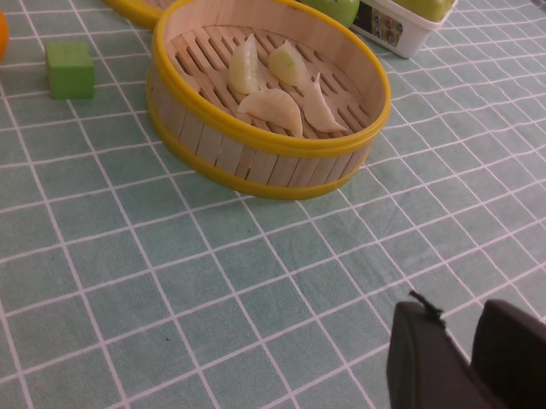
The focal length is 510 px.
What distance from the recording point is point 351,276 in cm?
39.6

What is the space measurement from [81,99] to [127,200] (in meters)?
0.110

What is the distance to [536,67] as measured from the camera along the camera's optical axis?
748mm

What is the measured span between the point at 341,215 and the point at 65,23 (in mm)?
310

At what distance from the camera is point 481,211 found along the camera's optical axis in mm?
500

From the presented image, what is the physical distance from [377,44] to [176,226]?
1.312 feet

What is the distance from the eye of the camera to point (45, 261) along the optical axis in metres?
0.323

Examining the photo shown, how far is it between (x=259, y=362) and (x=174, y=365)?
0.054 meters

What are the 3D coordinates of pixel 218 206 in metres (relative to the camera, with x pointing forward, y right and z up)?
(0.397, -0.043, -0.002)

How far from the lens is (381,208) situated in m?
0.457

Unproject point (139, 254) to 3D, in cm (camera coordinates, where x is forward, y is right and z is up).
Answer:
(34.8, -9.1, -3.4)

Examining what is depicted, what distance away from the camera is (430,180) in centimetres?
50.6

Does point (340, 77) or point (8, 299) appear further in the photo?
point (340, 77)

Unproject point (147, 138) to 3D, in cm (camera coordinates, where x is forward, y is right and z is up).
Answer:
(41.8, -10.3, 5.4)

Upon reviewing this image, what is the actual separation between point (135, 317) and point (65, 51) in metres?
0.225

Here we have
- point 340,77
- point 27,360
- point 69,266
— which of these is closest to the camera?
point 27,360

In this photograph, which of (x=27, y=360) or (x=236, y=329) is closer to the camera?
(x=27, y=360)

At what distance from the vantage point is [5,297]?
30.1 centimetres

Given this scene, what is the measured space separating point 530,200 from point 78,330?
0.454 meters

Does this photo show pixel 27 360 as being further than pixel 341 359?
No

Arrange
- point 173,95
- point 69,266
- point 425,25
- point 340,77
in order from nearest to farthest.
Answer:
point 69,266 → point 173,95 → point 340,77 → point 425,25

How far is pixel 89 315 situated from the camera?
31.0 centimetres

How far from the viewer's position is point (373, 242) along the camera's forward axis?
427 millimetres
